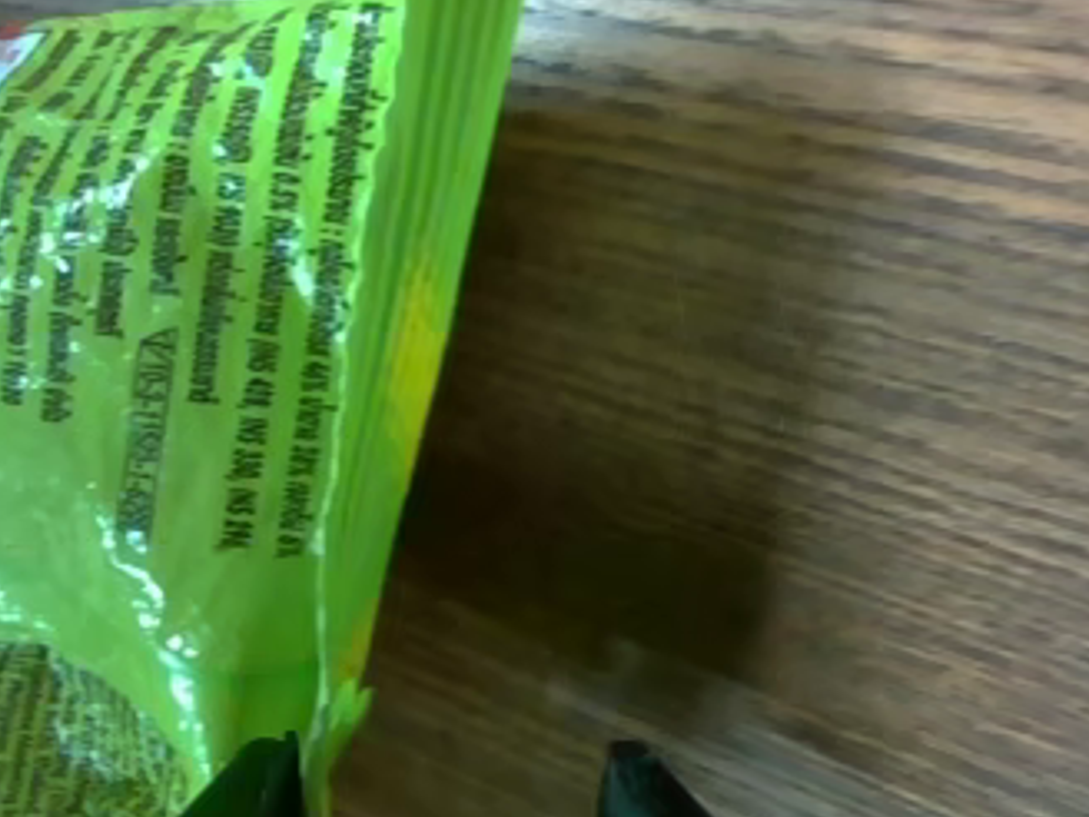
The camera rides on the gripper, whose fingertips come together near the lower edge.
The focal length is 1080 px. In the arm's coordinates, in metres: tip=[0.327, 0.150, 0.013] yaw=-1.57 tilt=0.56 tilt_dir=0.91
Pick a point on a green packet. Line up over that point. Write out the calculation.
Green packet: at (84, 247)
Where the gripper would land: (553, 694)
Offset right in the image ≈ -0.032 m
Offset up in the image ≈ 0.047 m
Image right, in the arm's axes = (cos(yaw), sin(yaw)) = (cos(-1.57), sin(-1.57)) = (0.001, -1.000)
Image up, in the arm's axes = (-sin(yaw), cos(yaw)) = (1.000, 0.001)
Move = offset right × image right + offset up × image up = -0.032 × (0.001, -1.000) + 0.047 × (1.000, 0.001) = (0.047, 0.032) m
Target = tip + move = (0.327, 0.150) + (0.047, 0.032) = (0.374, 0.182) m
Length of the move = √(0.047² + 0.032²) = 0.057 m
Lined up already (within 0.02 m)? 0.057 ≥ 0.02, so no
